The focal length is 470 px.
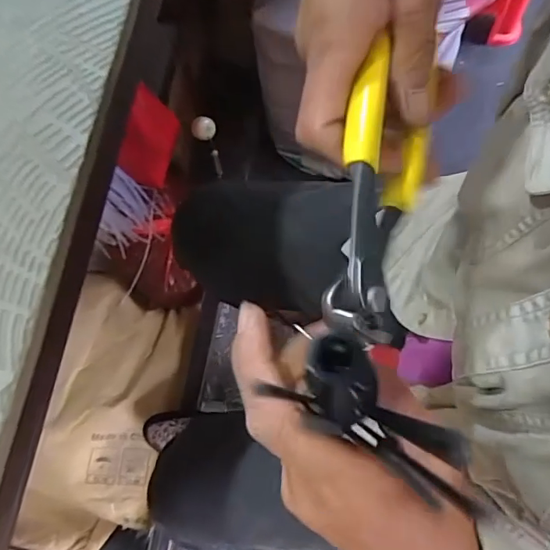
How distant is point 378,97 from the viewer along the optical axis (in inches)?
6.94

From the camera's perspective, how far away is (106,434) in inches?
34.55

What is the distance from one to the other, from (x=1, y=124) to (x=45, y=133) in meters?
0.033

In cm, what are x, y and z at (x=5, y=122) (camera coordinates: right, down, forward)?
(-17.0, -9.6, 29.4)

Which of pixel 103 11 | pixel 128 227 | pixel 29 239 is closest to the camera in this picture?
pixel 29 239

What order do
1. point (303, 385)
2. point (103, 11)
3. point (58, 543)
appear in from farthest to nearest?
point (58, 543) → point (103, 11) → point (303, 385)

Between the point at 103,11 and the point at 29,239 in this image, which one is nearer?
the point at 29,239

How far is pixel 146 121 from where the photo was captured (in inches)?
29.01

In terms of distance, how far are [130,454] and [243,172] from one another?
687mm

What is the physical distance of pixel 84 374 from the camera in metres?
0.907

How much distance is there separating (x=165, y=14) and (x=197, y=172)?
1.240 feet

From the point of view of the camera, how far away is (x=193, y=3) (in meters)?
1.109

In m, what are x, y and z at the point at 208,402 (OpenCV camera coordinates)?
(-0.143, 0.272, 0.998)

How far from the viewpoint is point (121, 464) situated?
34.53 inches

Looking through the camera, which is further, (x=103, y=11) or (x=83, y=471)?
(x=83, y=471)

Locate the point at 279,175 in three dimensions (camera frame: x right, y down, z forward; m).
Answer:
(0.013, -0.253, 1.188)

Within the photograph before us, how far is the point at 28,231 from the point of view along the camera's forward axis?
0.888 feet

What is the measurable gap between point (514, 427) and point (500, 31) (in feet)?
4.200

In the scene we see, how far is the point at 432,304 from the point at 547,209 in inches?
6.83

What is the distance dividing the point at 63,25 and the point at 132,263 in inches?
27.36

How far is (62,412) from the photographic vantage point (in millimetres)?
876

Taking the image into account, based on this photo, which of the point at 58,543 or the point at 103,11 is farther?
the point at 58,543

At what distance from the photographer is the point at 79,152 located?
28.5cm
